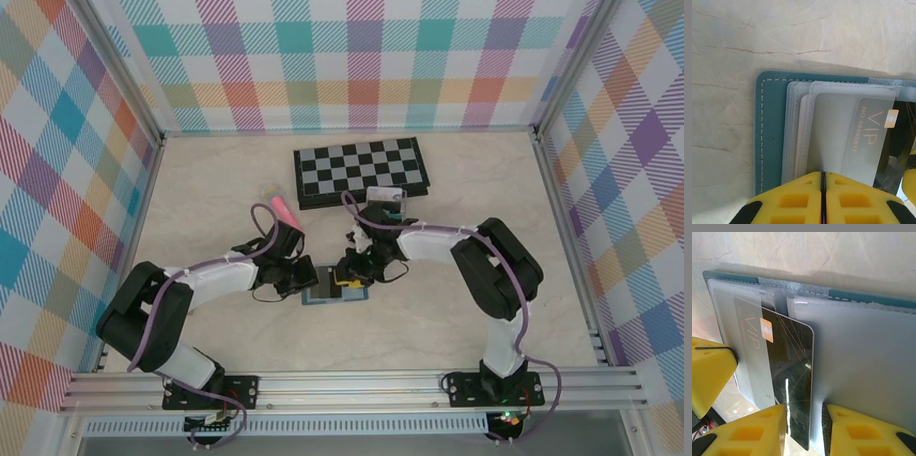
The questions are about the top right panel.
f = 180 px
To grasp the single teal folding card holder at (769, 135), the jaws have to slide left.
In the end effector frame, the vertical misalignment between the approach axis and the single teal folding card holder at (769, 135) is 1.0 inches up.
